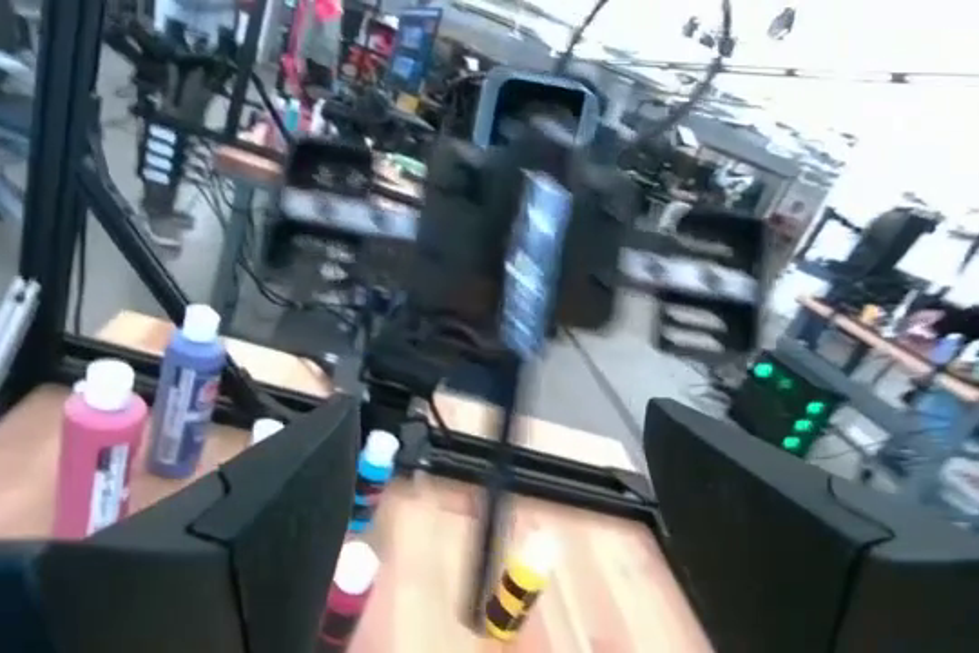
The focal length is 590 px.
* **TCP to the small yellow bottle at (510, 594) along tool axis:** 28.6 centimeters.
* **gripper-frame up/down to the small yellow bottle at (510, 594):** 33.2 centimeters down.
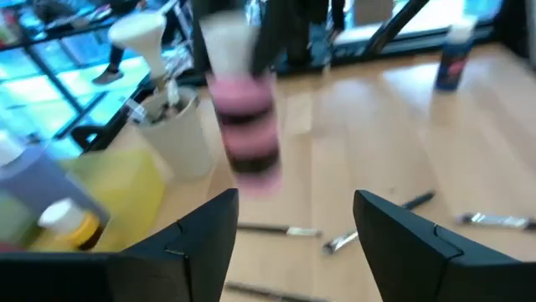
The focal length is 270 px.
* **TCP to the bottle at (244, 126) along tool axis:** 3.5 centimeters.
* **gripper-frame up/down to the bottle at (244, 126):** 2.2 centimeters up.
